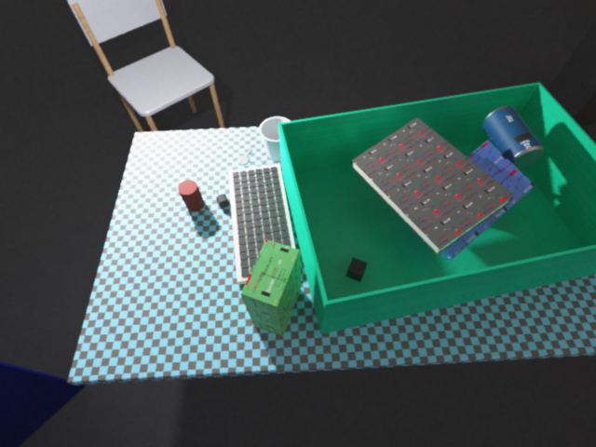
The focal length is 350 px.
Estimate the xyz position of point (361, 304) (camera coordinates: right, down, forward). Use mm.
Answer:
(102, 129, 561)

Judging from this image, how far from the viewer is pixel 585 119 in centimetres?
223.7

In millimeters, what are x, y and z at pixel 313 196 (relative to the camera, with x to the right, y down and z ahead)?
(37, -66, 839)

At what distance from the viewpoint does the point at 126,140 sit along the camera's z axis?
2266mm

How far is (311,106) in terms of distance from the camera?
2412 mm

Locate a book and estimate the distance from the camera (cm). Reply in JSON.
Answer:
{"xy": [431, 184], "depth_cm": 65.5}

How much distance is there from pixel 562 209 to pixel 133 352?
0.952 metres

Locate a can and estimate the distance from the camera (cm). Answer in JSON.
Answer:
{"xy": [512, 137], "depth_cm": 70.3}

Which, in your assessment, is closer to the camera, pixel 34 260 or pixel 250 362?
pixel 250 362

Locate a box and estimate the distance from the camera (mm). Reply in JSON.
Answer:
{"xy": [273, 287], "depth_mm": 538}

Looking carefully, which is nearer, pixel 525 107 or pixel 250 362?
pixel 250 362

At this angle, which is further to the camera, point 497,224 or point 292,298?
point 497,224

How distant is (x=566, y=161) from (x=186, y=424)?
154.2 cm

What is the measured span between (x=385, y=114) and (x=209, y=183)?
0.443 m

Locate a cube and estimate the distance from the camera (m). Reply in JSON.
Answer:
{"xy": [356, 269], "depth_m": 0.702}

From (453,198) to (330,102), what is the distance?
1.962 metres

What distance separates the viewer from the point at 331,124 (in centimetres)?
76.1

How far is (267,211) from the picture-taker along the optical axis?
0.804 meters

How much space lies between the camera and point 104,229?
1908 millimetres

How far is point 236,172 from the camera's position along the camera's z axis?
0.863 meters

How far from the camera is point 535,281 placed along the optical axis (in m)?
0.674
